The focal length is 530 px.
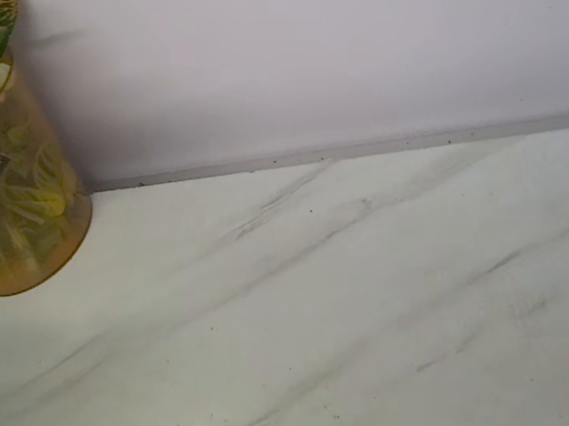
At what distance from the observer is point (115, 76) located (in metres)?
0.475

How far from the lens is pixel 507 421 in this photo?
342mm

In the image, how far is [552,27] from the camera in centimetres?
44.4

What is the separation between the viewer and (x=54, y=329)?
0.438 meters

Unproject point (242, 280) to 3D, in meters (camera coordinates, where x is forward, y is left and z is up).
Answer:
(0.435, 0.038, -0.050)

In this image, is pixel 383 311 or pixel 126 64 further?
pixel 126 64

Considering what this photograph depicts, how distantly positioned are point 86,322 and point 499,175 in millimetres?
352

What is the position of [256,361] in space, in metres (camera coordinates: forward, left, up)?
(0.389, 0.023, -0.099)

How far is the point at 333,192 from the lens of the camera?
1.554ft

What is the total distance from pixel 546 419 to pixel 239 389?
183 millimetres

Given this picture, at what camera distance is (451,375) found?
36.3cm

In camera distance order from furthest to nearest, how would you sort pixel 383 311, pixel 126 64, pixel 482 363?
pixel 126 64 > pixel 383 311 > pixel 482 363

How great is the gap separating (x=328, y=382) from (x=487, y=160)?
21.6 cm

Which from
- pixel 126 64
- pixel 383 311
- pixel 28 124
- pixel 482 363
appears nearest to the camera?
pixel 482 363

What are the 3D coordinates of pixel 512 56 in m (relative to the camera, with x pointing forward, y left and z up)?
(0.462, -0.174, 0.117)

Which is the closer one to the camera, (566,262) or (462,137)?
(566,262)

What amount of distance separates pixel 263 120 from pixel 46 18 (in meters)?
0.216

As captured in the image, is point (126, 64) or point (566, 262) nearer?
point (566, 262)

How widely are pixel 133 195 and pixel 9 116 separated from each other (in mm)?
153

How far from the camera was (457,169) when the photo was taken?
463 millimetres

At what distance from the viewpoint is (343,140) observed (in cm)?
52.8

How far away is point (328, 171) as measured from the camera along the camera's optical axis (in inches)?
19.22

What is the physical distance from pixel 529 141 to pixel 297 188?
0.608 ft
